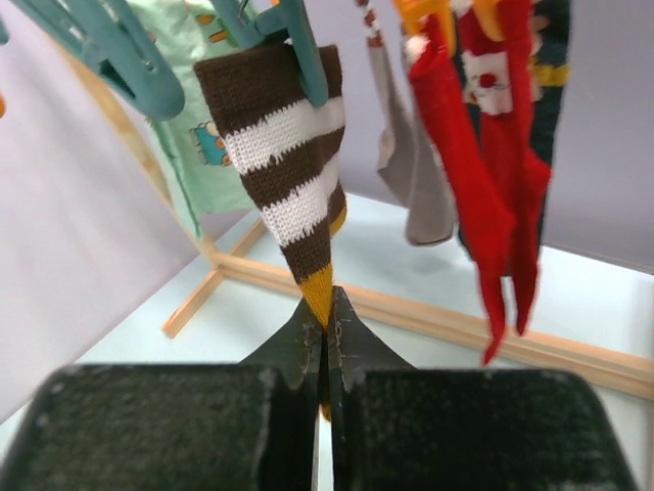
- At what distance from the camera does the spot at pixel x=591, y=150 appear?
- about 17.4 in
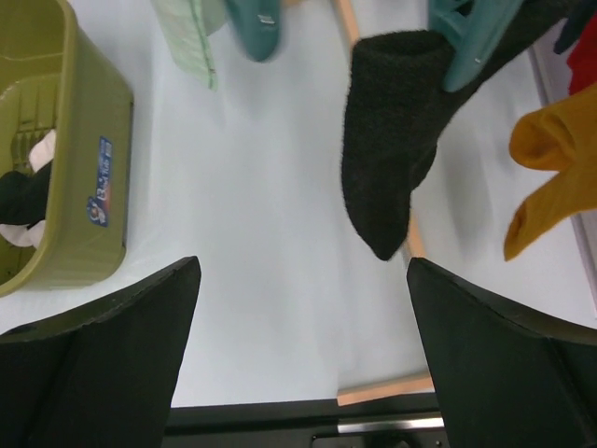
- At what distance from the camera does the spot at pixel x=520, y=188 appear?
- about 14.1 in
